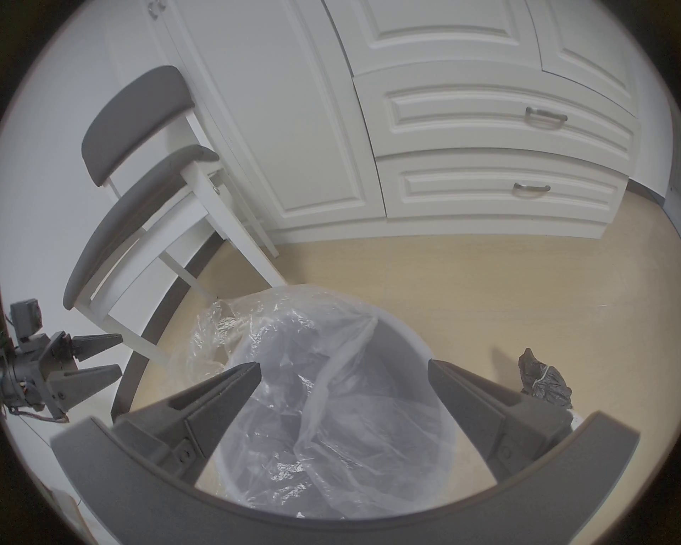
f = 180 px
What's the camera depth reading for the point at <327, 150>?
404 mm.
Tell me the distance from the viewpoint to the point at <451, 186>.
386 mm.
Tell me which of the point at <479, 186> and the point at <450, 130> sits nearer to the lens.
The point at <450, 130>.
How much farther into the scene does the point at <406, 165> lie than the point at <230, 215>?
148 mm.
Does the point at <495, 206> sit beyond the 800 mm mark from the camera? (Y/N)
N.
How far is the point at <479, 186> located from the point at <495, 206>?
80 mm.
